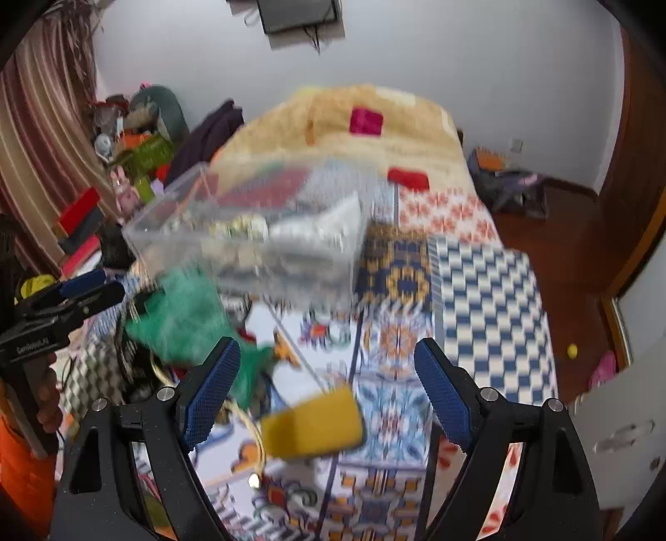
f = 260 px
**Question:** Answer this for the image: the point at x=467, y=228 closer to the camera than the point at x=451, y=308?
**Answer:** No.

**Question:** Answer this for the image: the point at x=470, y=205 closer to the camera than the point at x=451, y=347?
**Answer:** No.

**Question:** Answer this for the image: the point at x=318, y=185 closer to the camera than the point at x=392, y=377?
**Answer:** No.

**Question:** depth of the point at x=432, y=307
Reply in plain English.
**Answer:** It's 22.0 cm away.

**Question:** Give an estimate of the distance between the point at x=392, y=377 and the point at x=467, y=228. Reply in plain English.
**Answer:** That's roughly 28.3 cm.

